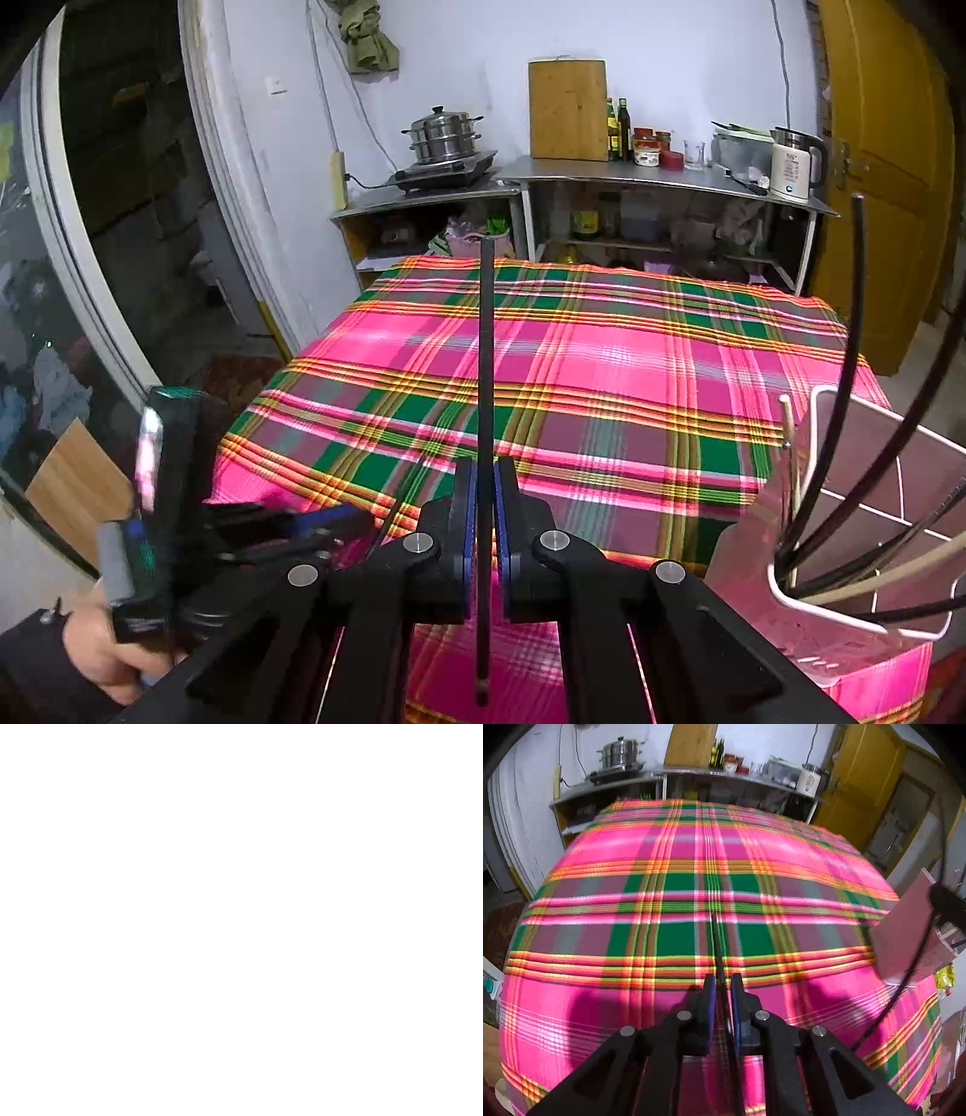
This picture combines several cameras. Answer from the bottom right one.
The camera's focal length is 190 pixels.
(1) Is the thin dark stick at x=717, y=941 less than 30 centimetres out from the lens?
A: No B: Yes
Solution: B
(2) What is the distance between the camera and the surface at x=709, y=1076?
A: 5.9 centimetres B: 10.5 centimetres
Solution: B
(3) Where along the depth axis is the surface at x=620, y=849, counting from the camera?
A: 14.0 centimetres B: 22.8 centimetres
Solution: B
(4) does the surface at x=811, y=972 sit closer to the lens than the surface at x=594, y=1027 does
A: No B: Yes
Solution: A
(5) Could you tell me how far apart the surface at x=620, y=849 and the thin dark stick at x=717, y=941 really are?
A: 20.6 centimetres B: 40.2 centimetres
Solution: A
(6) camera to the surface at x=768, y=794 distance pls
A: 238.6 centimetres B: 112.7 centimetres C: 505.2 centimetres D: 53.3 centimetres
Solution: B
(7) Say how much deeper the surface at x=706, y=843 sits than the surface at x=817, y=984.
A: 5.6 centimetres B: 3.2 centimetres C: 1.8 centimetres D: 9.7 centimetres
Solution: D
